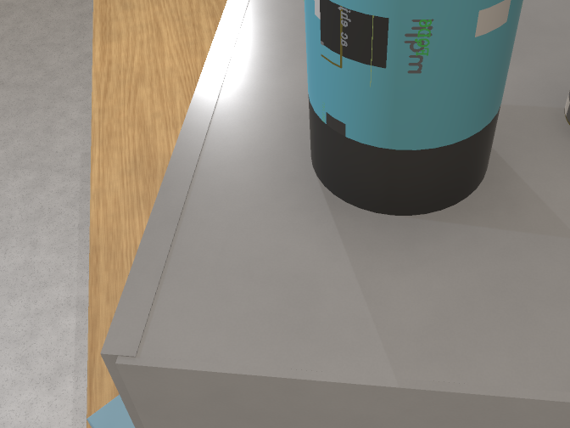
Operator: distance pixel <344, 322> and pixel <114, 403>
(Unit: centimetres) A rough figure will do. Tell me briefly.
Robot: The direct distance between pixel <344, 322> and pixel <114, 403> works out to 32 cm.
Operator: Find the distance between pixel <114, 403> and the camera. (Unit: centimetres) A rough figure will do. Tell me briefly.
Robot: Seen from the camera, pixel <114, 403> lies at a depth of 54 cm.
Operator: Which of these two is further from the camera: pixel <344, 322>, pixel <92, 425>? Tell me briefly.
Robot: Of the two, pixel <344, 322> and pixel <92, 425>, the farther is pixel <92, 425>.
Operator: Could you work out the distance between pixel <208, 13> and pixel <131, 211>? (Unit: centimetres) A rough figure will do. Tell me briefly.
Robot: Taking depth into account, pixel <208, 13> and pixel <131, 211> are 44 cm apart.
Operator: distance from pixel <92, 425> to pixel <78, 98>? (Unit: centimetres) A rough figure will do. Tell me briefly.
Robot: The segment joining pixel <92, 425> and pixel <78, 98> has a length of 216 cm.
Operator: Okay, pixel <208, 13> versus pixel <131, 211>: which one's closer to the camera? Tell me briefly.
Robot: Looking at pixel <208, 13> and pixel <131, 211>, the camera sits closer to pixel <131, 211>.
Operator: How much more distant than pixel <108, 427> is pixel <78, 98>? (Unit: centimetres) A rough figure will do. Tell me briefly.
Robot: The range offset of pixel <78, 98> beyond pixel <108, 427> is 198 cm.
